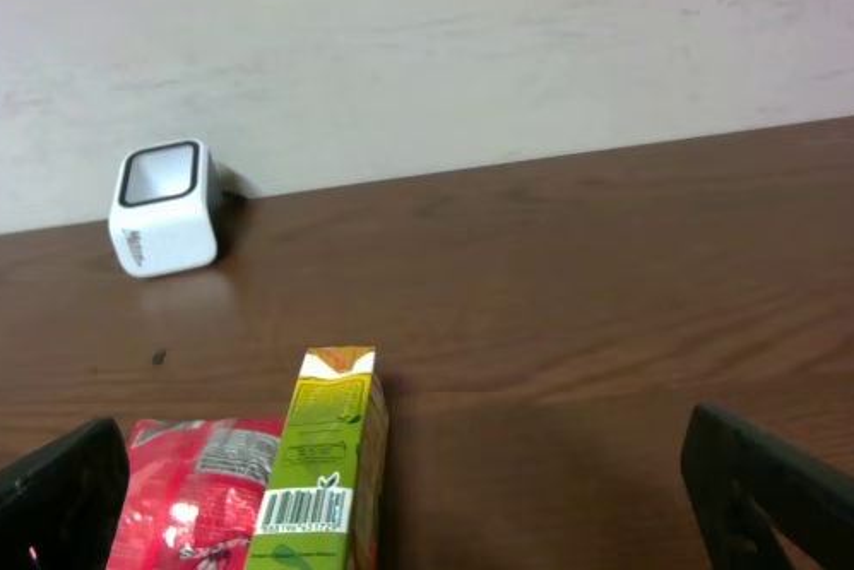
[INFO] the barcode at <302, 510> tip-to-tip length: 3.5 cm
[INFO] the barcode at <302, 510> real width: 1.6 cm
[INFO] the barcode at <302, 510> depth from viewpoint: 21.5 cm
